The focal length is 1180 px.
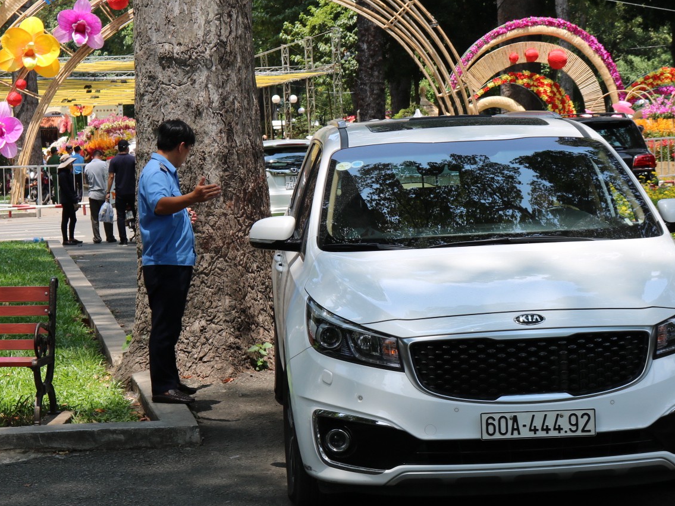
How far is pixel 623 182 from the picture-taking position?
6.36m

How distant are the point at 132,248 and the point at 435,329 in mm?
15954

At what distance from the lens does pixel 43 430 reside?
276 inches

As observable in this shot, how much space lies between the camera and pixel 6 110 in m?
18.4

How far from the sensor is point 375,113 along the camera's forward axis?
1143 inches

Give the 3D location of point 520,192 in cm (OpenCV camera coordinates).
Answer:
(97, -32, 622)

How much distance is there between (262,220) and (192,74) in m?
2.49

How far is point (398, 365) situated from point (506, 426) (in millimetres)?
523

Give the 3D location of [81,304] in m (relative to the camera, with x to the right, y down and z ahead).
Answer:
(-2.74, 0.55, 12.75)

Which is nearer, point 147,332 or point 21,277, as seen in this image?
point 147,332

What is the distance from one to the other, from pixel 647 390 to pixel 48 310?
3847mm

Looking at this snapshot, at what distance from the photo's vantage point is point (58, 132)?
53.4 metres

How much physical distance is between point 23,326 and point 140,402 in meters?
1.03

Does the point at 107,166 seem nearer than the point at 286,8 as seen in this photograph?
Yes

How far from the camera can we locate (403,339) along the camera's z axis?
4.99m

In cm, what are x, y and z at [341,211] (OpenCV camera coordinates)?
(2, -22, 617)

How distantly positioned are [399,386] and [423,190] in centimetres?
158

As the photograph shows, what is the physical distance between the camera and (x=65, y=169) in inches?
840

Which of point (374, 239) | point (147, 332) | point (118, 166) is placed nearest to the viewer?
point (374, 239)

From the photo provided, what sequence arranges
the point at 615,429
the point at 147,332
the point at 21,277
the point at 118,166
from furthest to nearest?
the point at 118,166 → the point at 21,277 → the point at 147,332 → the point at 615,429

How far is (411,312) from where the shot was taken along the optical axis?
5061mm

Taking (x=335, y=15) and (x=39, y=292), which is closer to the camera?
(x=39, y=292)

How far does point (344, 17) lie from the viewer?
50.4 m
